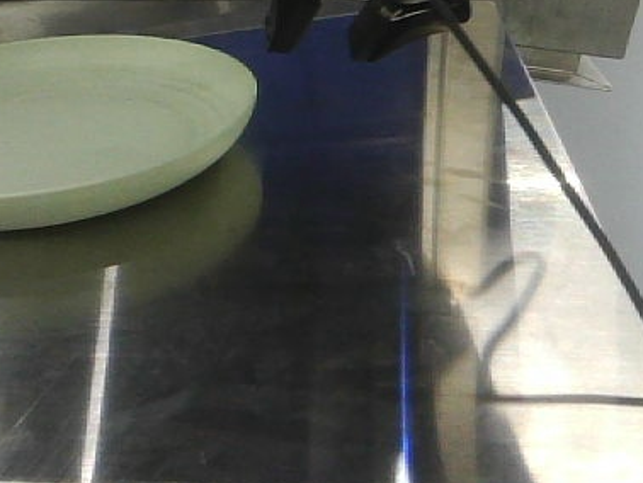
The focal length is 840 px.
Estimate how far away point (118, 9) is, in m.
0.76
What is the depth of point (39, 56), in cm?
53.5
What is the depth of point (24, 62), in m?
0.53
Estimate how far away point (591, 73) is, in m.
0.85
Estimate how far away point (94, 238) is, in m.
0.38
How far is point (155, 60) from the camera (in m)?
0.53
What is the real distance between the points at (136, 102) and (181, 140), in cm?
6.6
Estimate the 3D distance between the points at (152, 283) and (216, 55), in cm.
17.4
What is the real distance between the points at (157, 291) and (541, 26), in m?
0.53
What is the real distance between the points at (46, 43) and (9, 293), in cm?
22.2
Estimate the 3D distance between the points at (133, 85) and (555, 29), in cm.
43.2
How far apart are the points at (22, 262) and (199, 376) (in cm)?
12.5
